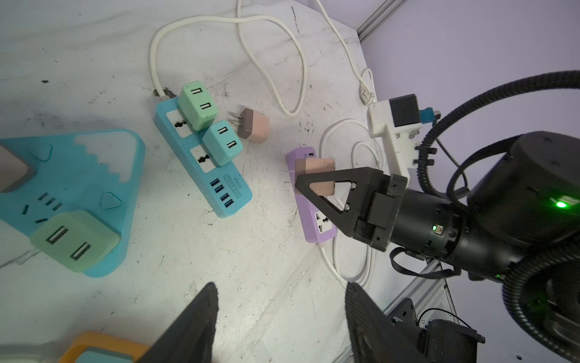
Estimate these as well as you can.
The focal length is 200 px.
Width across the teal plug at (x=220, y=139), please. (Unit: meters) Format: JSON Answer: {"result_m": 0.040}
How far away does the teal plug at (x=220, y=139) sit from the point where this was shot, in meters? Format: JSON Answer: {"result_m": 0.235}
